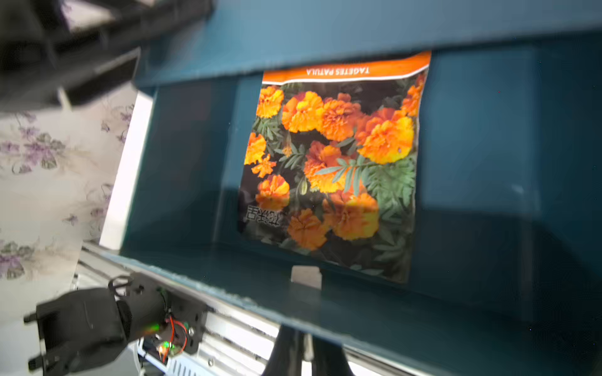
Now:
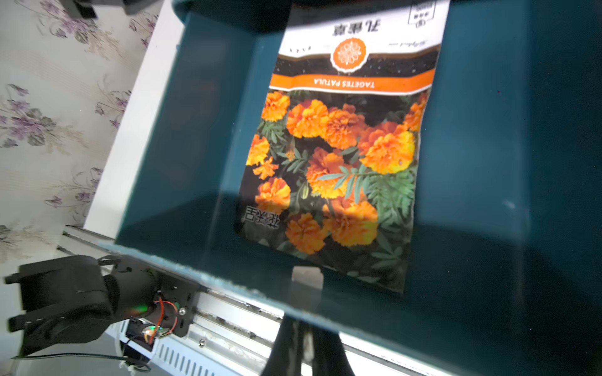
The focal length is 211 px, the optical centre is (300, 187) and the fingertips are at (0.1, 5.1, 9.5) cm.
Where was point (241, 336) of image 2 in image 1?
[247, 356]
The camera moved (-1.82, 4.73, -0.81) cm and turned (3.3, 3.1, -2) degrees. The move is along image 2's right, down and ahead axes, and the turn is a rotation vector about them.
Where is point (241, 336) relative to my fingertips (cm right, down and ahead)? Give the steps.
Same point in image 1: (247, 356)
Lens distortion: small
With the camera's turn undone = (247, 356) rotated by (-3.3, -3.1, 2) degrees = (225, 378)
Disparity in y = 378 - 336 = 42 px
Pixels from centre = 378 - 187 = 191 px
Depth = (focal length * move down - pixels from centre * move ahead) / disparity = (211 * 4.73 - 191 * (-0.81)) / 42 = (998.03 - (-154.71)) / 42 = 1152.74 / 42 = 27.4 cm
Right of the camera: about -7.7 cm
Down from the camera: about 18.1 cm
From the fingertips = (right, down, depth) - fingertips = (-7.7, 18.1, 27.4) - (0.1, 5.1, 9.5) = (-7.8, 13.0, 17.9) cm
Between the fingers? no
